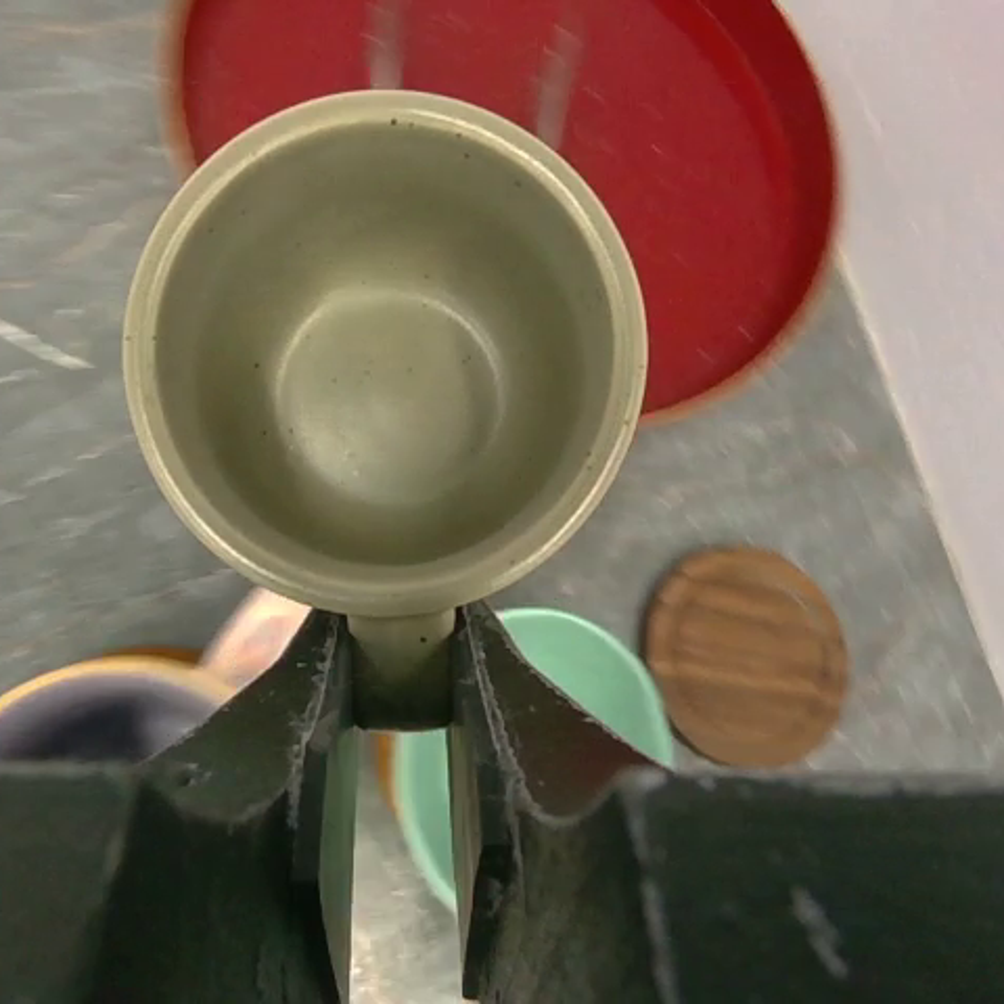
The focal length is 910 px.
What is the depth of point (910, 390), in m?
0.423
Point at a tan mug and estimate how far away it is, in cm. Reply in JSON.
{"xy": [385, 339], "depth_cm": 15.9}
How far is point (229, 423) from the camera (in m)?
0.136
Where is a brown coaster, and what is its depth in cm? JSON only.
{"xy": [743, 639], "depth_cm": 36.2}
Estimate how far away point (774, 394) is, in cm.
40.4
